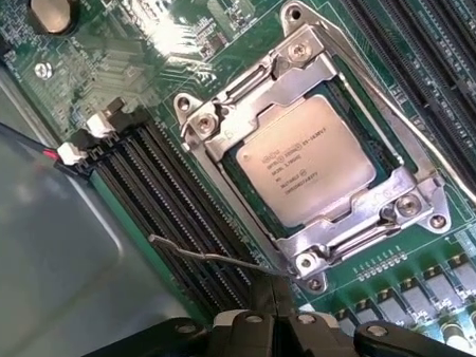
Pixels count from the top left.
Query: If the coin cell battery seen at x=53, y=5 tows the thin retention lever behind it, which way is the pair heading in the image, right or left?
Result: left
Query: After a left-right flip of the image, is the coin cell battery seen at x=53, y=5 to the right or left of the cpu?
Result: right
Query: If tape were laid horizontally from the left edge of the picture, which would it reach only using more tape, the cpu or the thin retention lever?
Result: the cpu
